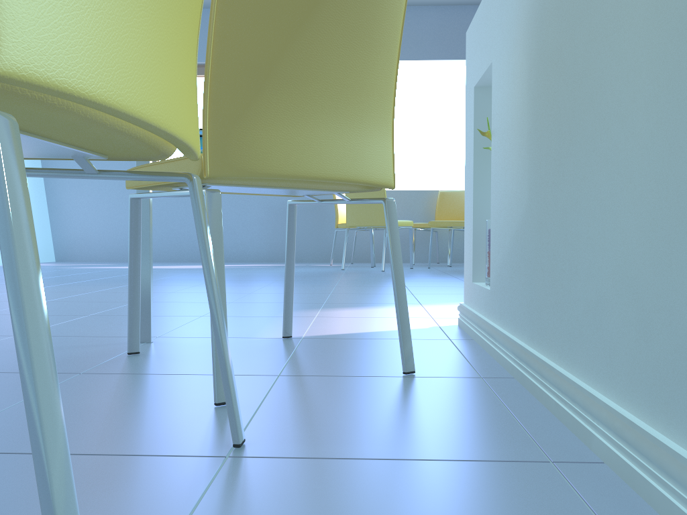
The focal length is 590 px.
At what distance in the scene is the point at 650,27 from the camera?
1.86 ft

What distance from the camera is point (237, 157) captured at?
0.90 meters

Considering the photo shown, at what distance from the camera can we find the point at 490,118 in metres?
1.50

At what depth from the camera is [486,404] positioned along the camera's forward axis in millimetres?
862

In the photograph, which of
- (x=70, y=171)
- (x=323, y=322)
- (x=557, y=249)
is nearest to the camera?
(x=70, y=171)

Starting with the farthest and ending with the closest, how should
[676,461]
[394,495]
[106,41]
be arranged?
[394,495] → [676,461] → [106,41]

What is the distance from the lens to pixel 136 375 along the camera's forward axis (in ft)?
3.40

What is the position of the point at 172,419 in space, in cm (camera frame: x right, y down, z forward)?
(-23, 21, 79)

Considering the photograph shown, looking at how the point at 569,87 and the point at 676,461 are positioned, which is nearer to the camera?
the point at 676,461

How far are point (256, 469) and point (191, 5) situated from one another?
48 cm

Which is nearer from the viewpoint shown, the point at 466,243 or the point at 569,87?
the point at 569,87

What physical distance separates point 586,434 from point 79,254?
6057 millimetres

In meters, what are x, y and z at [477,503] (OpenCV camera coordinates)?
(0.12, 0.22, 0.54)

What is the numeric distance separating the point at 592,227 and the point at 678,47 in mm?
244

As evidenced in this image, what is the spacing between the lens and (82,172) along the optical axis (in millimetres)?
679

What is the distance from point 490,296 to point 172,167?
71 cm

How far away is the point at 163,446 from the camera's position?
0.69 meters

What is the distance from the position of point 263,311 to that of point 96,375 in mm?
928

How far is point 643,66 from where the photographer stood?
1.91 ft

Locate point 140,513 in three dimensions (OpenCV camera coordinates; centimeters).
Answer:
(-18, 22, 52)

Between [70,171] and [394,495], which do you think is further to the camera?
[70,171]

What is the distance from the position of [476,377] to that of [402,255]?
15.9 feet

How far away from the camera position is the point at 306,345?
1.34 metres
